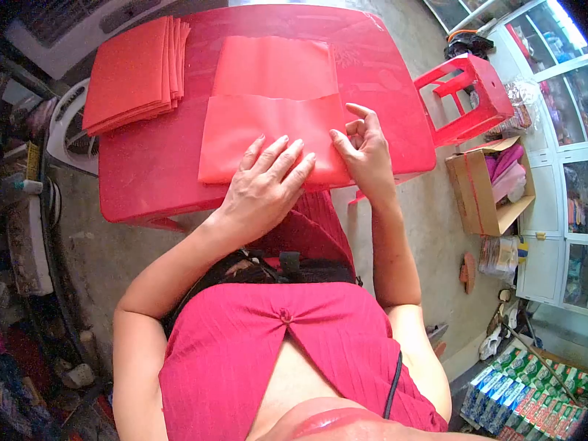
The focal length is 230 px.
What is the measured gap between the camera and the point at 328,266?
1.432 ft

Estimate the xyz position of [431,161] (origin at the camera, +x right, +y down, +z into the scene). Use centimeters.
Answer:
(27.0, -11.7, 37.6)

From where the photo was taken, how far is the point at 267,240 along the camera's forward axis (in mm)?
394

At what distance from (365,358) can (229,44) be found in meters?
0.516

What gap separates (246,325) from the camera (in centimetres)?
19.6

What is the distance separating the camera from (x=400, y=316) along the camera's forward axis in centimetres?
30.5

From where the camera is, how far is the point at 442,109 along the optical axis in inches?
41.27

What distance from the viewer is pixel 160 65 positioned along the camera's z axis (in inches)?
10.22

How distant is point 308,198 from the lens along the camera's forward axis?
0.473 m

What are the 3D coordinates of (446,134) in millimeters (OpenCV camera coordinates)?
(684, -391, 799)

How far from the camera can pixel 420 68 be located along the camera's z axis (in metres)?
0.959

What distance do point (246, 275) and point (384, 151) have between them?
0.826 feet

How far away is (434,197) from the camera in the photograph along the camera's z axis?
95.3 centimetres

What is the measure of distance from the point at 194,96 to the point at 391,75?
1.246ft

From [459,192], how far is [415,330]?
38.38 inches

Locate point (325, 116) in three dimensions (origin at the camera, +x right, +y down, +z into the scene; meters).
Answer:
(0.048, -0.160, 0.321)

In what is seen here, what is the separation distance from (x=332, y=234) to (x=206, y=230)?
0.276 metres
